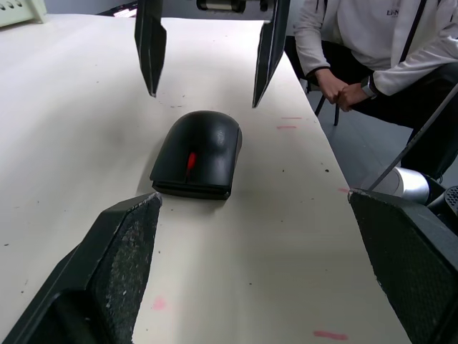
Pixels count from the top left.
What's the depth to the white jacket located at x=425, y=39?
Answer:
84.0 cm
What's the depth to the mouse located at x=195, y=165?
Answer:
20.3 cm
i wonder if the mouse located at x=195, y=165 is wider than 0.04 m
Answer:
Yes
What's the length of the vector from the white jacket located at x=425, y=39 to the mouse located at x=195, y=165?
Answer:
97.1 cm
